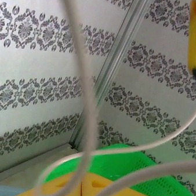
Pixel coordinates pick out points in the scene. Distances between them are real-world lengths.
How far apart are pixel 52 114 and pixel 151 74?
295 millimetres

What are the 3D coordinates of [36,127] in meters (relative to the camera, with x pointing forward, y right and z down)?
(0.579, -0.160, 0.076)

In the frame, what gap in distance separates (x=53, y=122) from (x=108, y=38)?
276 millimetres

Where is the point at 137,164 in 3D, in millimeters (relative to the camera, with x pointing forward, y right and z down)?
(671, 115, 195)

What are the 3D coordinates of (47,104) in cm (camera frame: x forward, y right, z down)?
(56.7, -12.6, 1.5)

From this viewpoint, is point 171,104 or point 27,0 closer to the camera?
point 27,0

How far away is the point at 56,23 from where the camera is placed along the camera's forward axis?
0.44 m

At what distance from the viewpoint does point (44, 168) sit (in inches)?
23.42

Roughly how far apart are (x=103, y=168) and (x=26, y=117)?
0.844ft

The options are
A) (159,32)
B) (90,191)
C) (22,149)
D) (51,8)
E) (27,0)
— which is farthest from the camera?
(159,32)

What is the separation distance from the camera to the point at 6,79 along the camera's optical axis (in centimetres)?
41.4

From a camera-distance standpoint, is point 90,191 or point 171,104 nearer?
point 90,191

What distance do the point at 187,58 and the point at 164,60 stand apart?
55 millimetres

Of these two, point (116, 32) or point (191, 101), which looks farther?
point (116, 32)

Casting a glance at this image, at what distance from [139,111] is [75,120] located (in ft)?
0.68

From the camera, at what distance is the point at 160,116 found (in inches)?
25.73

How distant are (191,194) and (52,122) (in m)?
0.41

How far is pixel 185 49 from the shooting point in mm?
601

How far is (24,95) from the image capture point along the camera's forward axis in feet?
1.57

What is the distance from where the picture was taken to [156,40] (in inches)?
24.87

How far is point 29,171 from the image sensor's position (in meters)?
0.56

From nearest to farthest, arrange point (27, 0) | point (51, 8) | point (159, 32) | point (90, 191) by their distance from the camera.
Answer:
point (90, 191), point (27, 0), point (51, 8), point (159, 32)

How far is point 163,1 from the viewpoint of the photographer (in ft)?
2.00
